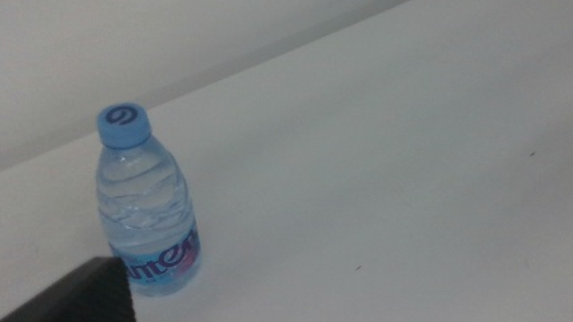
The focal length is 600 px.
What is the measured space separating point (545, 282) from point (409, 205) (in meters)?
0.134

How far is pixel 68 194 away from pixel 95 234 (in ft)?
0.195

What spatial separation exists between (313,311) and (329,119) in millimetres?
224

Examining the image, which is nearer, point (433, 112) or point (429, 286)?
point (429, 286)

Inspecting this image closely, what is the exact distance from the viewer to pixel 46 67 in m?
0.629

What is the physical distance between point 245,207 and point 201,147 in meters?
0.094

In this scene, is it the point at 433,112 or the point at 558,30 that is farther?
the point at 558,30

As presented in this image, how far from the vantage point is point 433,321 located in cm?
46.7

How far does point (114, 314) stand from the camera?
11.6 cm

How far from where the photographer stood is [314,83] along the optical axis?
0.677 metres

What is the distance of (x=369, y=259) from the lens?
20.13 inches

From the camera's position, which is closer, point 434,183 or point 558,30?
point 434,183

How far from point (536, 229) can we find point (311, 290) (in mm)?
205

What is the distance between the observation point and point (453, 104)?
633mm

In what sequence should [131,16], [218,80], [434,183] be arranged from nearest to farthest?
[434,183]
[131,16]
[218,80]

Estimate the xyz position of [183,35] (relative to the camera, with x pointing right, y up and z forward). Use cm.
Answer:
(-11.5, 14.2, 69.3)

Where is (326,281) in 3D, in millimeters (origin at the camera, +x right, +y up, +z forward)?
(33, -99, 501)

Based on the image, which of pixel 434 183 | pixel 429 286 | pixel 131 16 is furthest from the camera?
pixel 131 16

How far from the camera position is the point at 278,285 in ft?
1.655

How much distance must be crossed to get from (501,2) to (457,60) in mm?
150

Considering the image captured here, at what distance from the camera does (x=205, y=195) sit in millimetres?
579

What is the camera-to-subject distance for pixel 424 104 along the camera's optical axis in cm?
63.7

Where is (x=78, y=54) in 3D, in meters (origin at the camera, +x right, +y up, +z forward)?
(-0.210, 0.109, 0.638)
